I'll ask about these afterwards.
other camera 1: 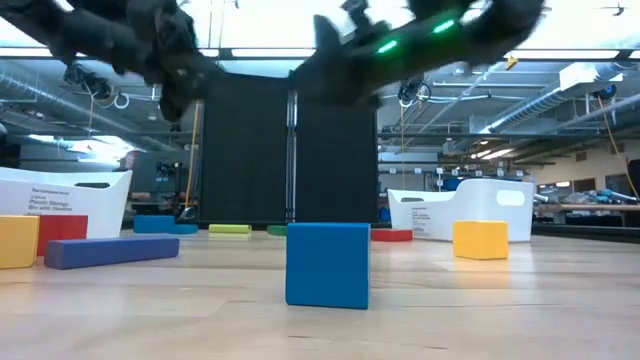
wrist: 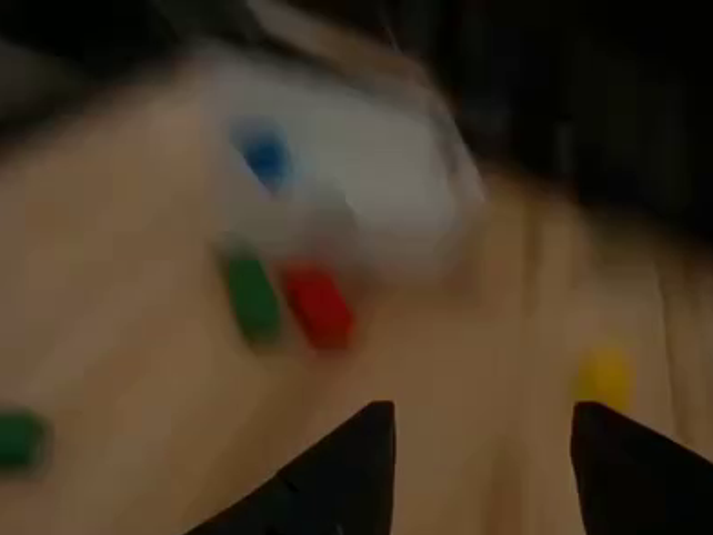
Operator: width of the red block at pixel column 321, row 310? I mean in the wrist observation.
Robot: About 3.4 cm
